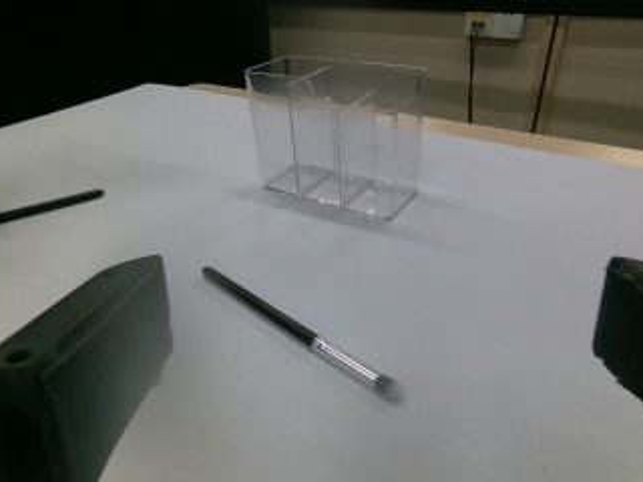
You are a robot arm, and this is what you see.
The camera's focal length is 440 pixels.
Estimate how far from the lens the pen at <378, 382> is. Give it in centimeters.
Roughly 20.6 cm

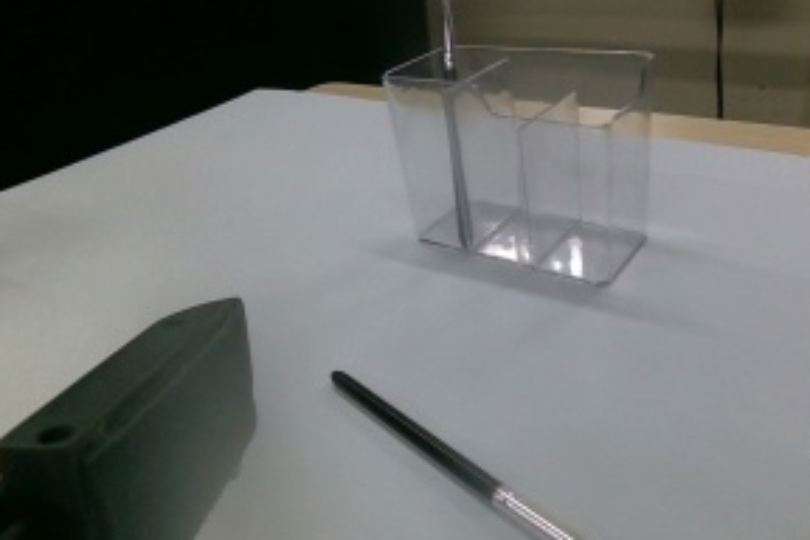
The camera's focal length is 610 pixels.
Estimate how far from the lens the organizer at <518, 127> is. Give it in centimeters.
Roughly 28.3 cm

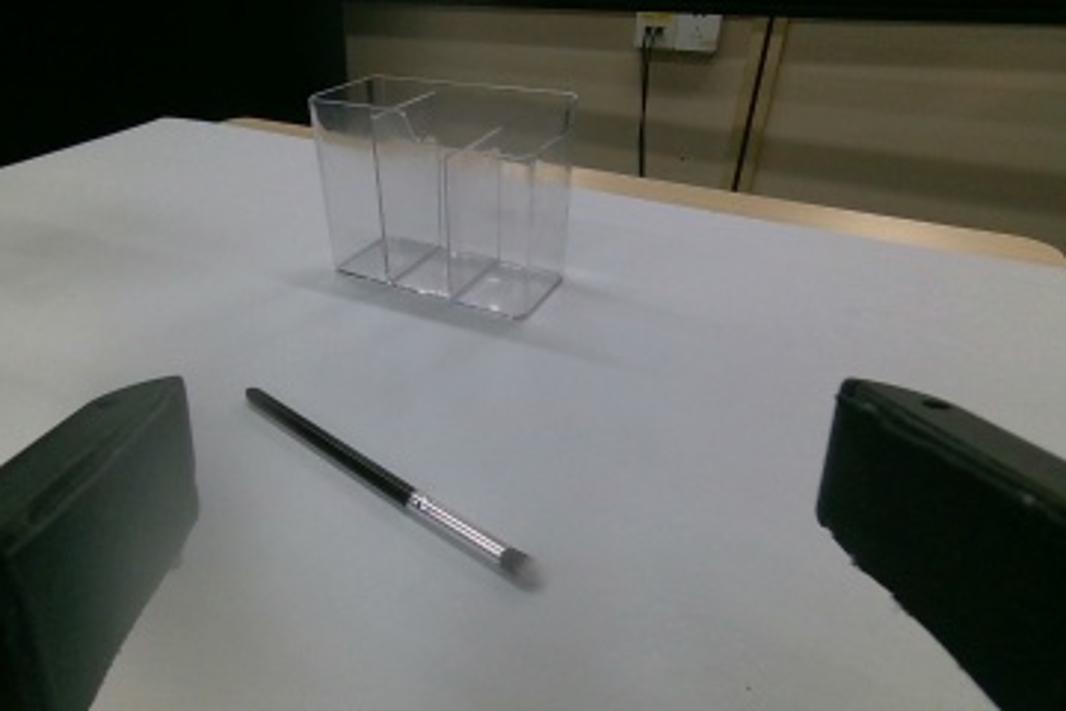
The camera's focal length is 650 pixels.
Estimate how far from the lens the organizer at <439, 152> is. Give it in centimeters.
Roughly 30.3 cm

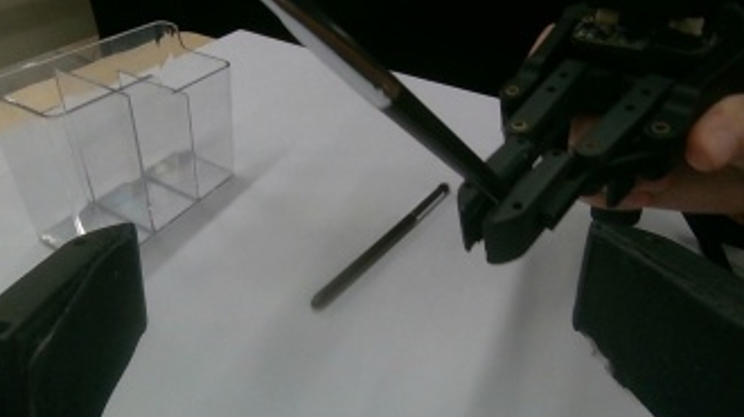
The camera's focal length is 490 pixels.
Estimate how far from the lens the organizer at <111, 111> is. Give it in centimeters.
Roughly 24.0 cm

